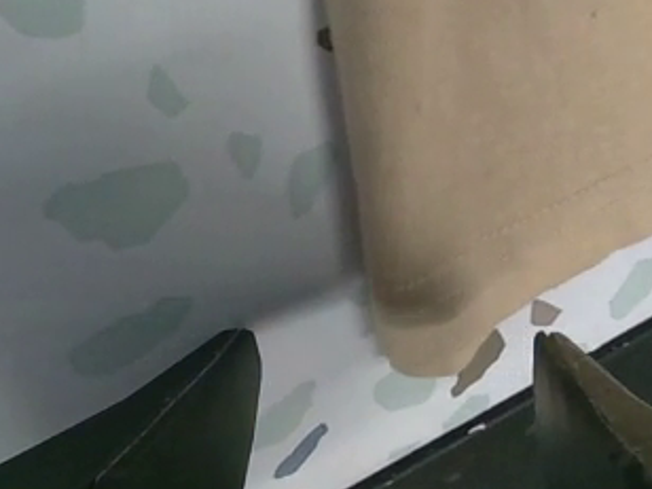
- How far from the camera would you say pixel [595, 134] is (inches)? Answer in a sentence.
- Pixel [595, 134] is at a depth of 6.3 in.
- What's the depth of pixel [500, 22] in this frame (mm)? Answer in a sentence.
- The camera is separated from pixel [500, 22] by 134 mm.
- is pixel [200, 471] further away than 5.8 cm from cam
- yes
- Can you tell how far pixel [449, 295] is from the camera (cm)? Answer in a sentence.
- Looking through the camera, pixel [449, 295] is about 16.5 cm away.
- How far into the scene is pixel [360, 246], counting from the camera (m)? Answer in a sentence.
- Measured from the camera, pixel [360, 246] is 0.154 m away.
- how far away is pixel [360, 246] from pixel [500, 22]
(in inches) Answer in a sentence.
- Pixel [500, 22] and pixel [360, 246] sit about 1.9 in from each other.
